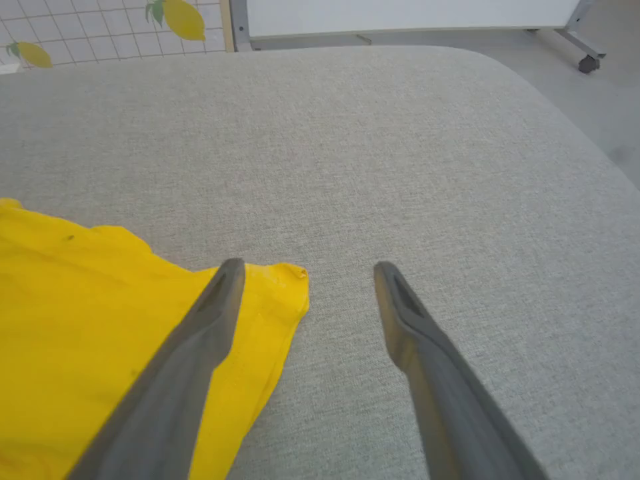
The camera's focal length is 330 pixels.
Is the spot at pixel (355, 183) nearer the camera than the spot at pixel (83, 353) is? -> no
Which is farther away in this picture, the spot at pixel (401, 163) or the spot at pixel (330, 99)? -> spot at pixel (330, 99)
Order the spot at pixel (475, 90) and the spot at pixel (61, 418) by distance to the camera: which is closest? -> spot at pixel (61, 418)
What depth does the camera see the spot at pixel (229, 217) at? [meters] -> 0.195
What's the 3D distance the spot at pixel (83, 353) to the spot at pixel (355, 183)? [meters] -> 0.181
